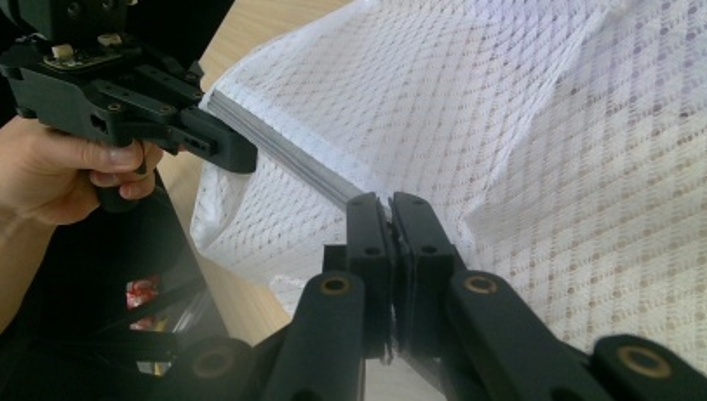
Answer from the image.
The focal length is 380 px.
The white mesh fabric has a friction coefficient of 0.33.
which is nearer, the point at x=450, y=373 or the grey zipper strip near x=288, y=159
point at x=450, y=373
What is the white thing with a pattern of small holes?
It is a piece of white mesh fabric, which looks like a mesh bag.
Find the distance between the point at x=639, y=156 and the grey zipper strip near x=288, y=159. Answer in inches. Leave out the unit.
4.8
Which is closer: the point at x=443, y=321, the point at x=140, y=131?
point at x=443, y=321
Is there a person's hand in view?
Yes, a hand is visible at the left side of the photo.
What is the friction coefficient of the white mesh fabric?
0.33
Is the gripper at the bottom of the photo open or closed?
The gripper is closed, with its jaws pressed together or nearly so.
Give me the range from the camera to the point at x=82, y=358. Answer in inches. Leave out the unit.
16.1
